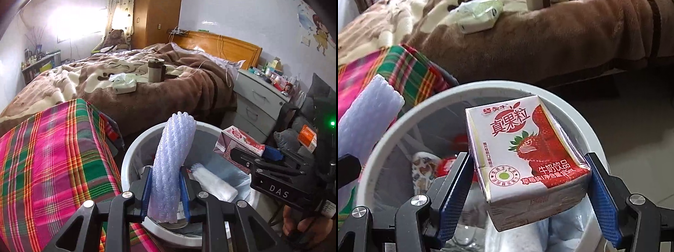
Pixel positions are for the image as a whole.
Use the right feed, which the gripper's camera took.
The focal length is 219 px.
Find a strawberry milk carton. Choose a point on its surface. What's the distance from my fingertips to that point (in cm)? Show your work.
Where the fingertips would meet: pixel (526, 164), depth ≈ 12.9 cm
Strawberry milk carton: pixel (526, 152), depth ≈ 10.7 cm
Ahead = object depth - fingertip depth = 10.7 - 12.9 = -2.2 cm
Right of the fingertips ≈ 0.0 cm
Down from the fingertips ≈ -1.3 cm
Total distance = sqrt(ahead^2 + right^2 + down^2) = sqrt((-2.2)^2 + 0.0^2 + (-1.3)^2) = 2.6 cm
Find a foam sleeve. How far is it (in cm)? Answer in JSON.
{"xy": [360, 123], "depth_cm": 11.2}
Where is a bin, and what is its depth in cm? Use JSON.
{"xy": [579, 123], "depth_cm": 18.7}
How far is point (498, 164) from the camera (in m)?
0.101
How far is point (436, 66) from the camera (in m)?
0.492
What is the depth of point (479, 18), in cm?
51.4
